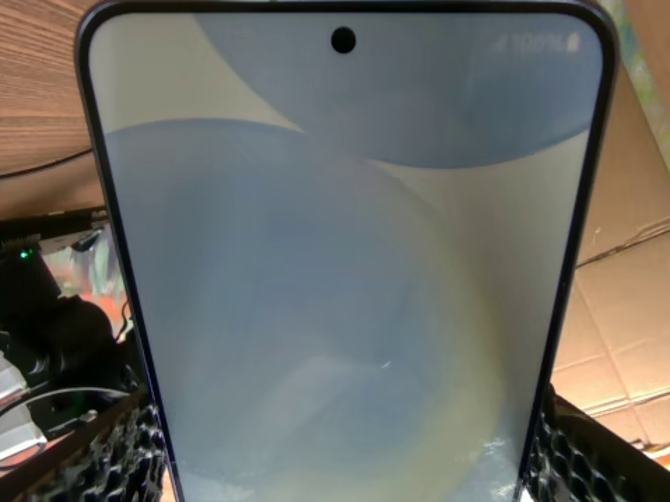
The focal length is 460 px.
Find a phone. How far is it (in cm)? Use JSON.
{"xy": [347, 144], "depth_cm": 6.6}
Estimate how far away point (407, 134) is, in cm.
6.5
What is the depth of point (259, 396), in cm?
8.3
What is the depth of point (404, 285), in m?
0.074
